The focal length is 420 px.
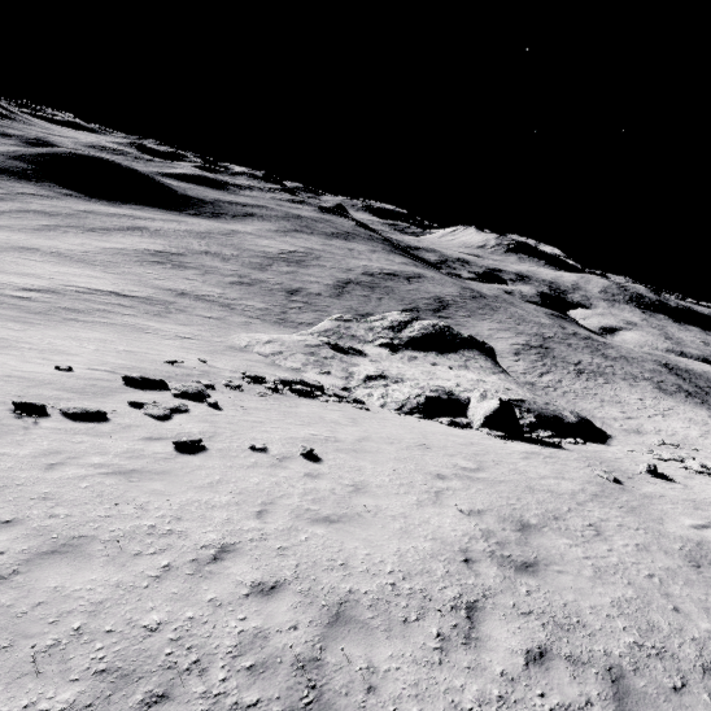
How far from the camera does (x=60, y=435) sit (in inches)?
382

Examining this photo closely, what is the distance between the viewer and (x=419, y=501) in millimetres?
10029

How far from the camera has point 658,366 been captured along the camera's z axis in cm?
7363

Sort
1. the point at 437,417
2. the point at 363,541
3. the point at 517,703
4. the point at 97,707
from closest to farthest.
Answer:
the point at 97,707
the point at 517,703
the point at 363,541
the point at 437,417

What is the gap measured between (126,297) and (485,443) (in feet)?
108

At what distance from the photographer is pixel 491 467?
13.7m

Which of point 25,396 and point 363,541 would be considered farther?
point 25,396

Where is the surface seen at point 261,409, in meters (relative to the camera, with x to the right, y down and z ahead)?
(-3.49, 2.05, 15.67)

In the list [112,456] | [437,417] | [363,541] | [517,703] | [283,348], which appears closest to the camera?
[517,703]

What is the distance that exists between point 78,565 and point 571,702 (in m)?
6.96

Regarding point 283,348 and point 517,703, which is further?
point 283,348

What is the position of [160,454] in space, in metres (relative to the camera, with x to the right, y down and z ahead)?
(-4.46, 2.30, 9.67)

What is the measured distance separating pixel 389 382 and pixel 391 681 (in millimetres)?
22707

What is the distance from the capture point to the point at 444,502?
33.7 ft

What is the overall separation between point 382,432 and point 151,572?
34.4ft

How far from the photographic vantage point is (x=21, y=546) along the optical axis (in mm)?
5977

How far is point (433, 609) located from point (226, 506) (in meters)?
4.20

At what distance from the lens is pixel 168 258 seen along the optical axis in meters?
64.5

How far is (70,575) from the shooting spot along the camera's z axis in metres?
5.65

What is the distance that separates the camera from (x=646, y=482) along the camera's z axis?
49.8ft

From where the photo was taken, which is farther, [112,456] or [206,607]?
[112,456]

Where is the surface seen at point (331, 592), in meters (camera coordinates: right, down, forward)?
(-0.36, 3.67, 6.36)

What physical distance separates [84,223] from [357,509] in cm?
9046
